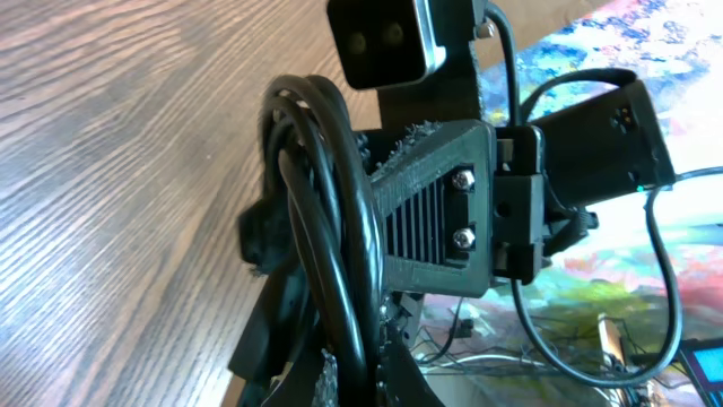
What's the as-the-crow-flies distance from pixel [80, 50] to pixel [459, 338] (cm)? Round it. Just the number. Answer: 169
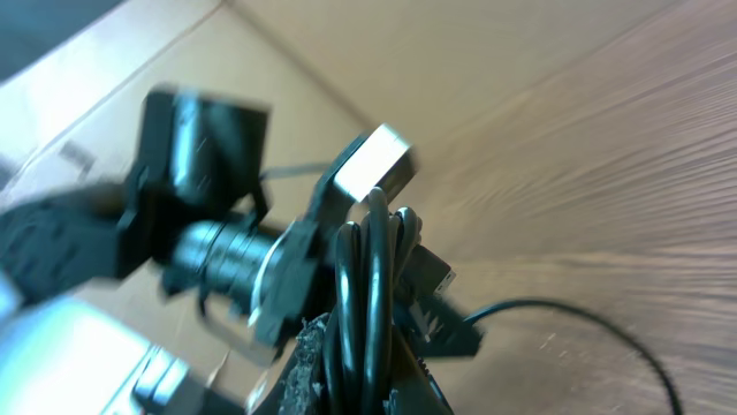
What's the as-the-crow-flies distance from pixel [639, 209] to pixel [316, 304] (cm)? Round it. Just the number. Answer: 30
